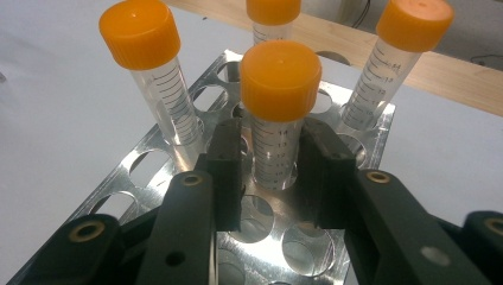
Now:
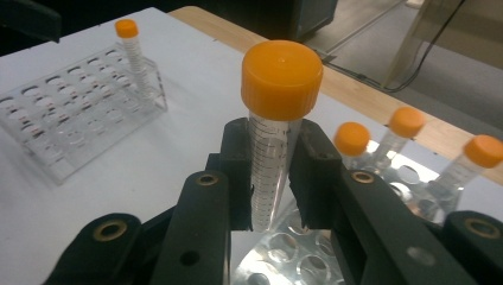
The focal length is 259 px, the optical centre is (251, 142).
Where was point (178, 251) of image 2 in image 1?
on the gripper
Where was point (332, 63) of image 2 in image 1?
hidden
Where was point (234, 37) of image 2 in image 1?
out of view
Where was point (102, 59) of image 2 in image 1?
out of view
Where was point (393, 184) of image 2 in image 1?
hidden
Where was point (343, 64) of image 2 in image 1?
hidden
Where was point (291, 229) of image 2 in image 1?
hidden
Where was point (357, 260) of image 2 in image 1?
on the gripper
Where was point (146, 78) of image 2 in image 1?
out of view
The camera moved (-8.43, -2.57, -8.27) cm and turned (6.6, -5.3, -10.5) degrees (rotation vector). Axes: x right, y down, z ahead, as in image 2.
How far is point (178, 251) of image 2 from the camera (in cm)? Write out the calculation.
Match in image 1: it moves with the camera, so can't triangulate
Estimated depth ≈ 4.9 cm
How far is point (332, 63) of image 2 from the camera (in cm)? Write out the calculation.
Match in image 1: hidden, so can't triangulate
Estimated depth ≈ 173.5 cm
